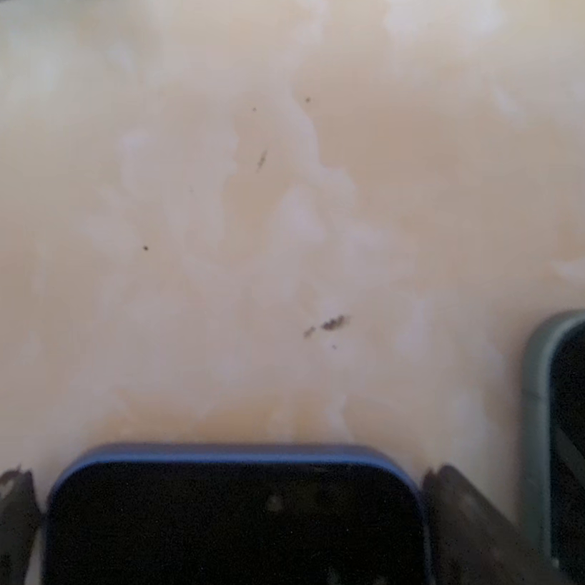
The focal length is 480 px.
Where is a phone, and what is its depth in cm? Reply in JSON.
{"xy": [202, 546], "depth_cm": 8.9}
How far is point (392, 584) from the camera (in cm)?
8.8
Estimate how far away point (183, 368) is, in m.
0.102
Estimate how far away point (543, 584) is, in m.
0.063
